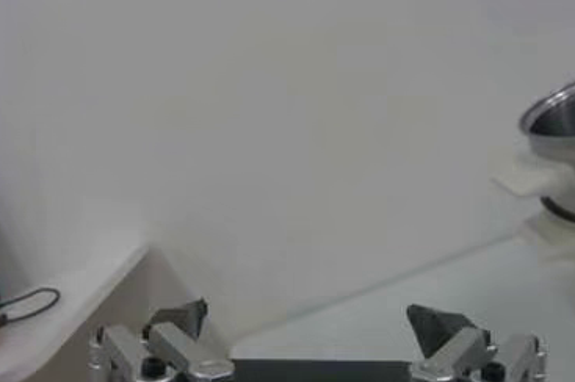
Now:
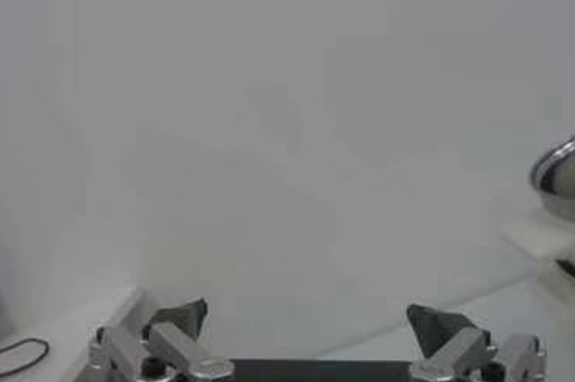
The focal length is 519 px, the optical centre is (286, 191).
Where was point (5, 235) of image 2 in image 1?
[17, 192]
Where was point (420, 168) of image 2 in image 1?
[419, 124]
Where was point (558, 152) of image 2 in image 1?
[550, 101]
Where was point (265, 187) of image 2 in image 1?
[267, 143]
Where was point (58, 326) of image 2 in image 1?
[69, 277]
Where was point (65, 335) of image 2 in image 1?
[75, 285]
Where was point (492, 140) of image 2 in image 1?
[491, 95]
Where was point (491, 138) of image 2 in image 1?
[489, 94]
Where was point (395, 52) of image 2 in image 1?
[395, 8]
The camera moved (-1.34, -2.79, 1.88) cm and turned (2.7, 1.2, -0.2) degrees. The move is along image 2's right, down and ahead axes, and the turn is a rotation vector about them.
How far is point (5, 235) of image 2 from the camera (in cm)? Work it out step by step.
Match in image 1: (17, 192)
Lens distortion: small
Without the rotation = (17, 192) rotated by (-2.7, -1.2, 0.2) degrees = (3, 216)
Shift in y = 216 - 235 = -19 px
Pixels from centre = 216 - 191 = 25 px
Depth = (focal length · move down - pixels from centre · move ahead) / shift = (519 · (-2.79) - 25 · 1.88) / (-19) = (-1448.01 - 47) / (-19) = -1495.01 / (-19) = 78.7 cm
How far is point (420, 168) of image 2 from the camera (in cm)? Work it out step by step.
Match in image 1: (419, 124)
Lens distortion: small
Without the rotation = (419, 124) rotated by (-2.7, -1.2, 0.2) degrees = (407, 149)
Shift in y = 149 - 168 = -19 px
Pixels from centre = 149 - 191 = -42 px
Depth = (focal length · move down - pixels from centre · move ahead) / shift = (519 · (-2.79) - (-42) · 1.88) / (-19) = (-1448.01 - (-78.96)) / (-19) = -1369.05 / (-19) = 72.1 cm
